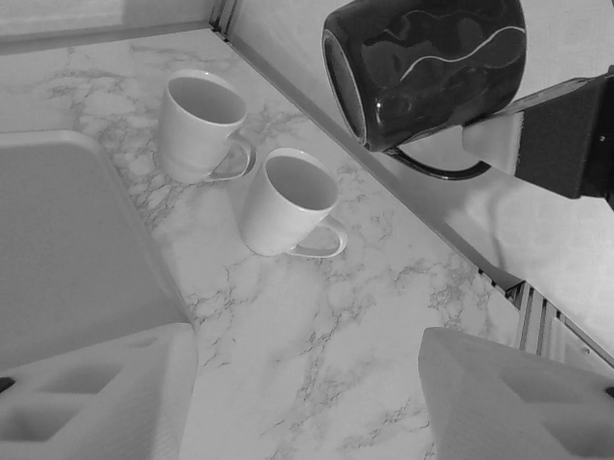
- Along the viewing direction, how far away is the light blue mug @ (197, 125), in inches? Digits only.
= 13.8
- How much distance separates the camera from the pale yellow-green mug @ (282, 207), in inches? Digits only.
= 13.6
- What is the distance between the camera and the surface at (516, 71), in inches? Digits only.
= 7.5
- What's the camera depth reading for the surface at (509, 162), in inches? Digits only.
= 8.2
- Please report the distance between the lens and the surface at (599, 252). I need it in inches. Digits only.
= 22.3
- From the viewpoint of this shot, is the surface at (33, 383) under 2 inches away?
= no
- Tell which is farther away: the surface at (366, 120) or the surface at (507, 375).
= surface at (366, 120)
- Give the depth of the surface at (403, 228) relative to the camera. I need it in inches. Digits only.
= 22.5
